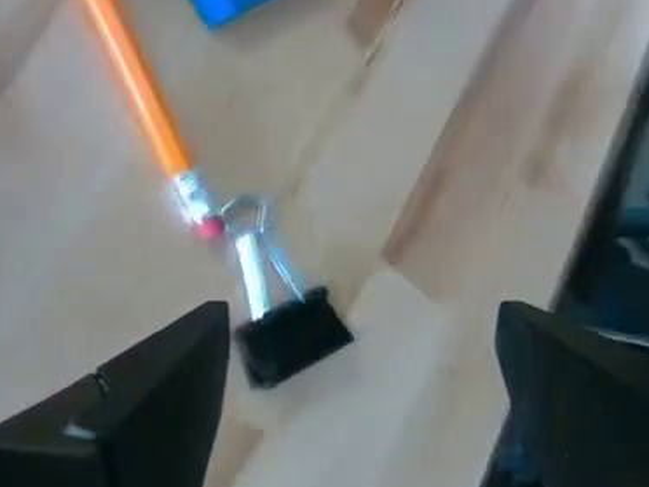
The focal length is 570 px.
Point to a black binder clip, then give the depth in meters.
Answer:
[292,337], 0.177 meters

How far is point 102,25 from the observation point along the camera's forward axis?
151mm

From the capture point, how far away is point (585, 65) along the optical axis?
274mm

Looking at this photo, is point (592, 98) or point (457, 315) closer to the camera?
point (457, 315)

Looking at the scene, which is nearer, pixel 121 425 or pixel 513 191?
pixel 121 425

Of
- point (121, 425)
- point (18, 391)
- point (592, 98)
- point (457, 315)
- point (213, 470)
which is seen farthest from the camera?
point (592, 98)

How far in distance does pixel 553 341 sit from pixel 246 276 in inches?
4.28

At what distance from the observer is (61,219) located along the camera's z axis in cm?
15.1

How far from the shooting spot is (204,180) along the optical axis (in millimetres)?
172

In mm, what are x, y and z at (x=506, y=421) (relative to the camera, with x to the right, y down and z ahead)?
(80, 78, 249)

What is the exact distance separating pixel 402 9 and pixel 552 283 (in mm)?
142

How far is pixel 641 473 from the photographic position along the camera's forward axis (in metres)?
0.07

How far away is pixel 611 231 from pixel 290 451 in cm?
19.3

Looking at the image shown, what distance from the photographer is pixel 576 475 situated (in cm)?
8.2

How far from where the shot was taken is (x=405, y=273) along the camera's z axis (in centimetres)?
21.6

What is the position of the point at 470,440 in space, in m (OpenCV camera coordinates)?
(0.060, 0.082, 0.236)

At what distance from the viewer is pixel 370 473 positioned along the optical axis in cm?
20.8
